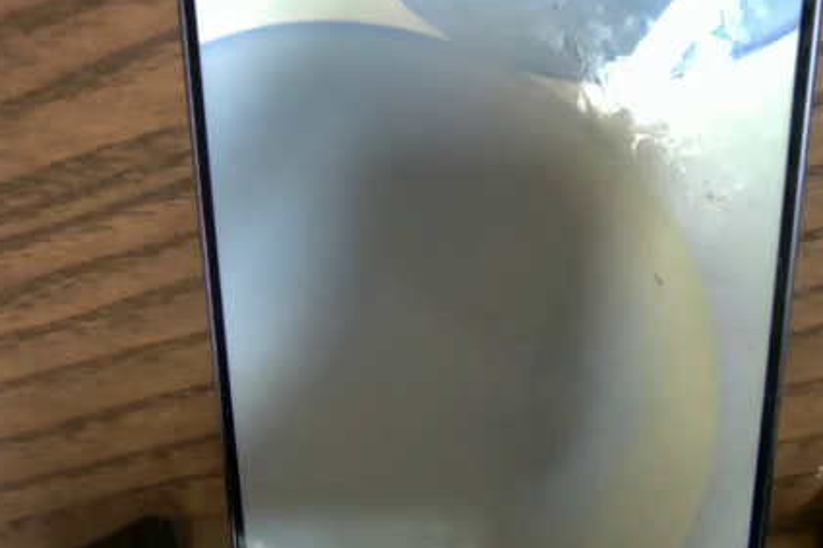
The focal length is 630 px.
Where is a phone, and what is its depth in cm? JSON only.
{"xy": [504, 150], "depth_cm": 8.1}
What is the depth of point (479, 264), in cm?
8.5
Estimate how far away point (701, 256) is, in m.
0.08
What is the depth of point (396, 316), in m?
0.09
